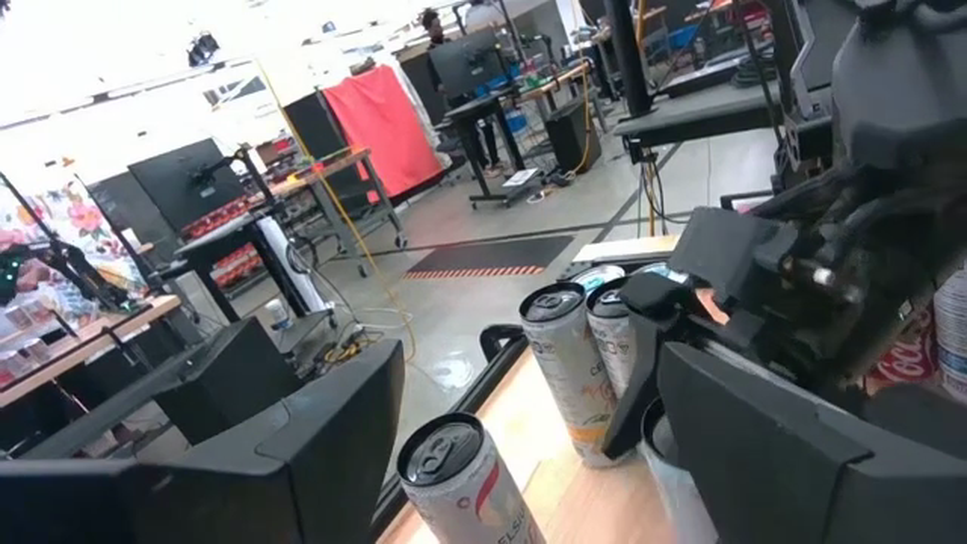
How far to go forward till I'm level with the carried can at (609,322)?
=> 20 centimeters.
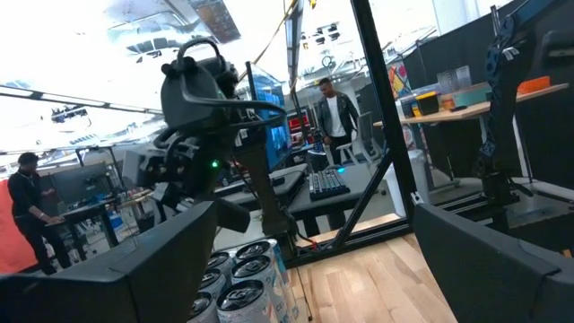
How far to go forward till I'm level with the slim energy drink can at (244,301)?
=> 14 centimeters.
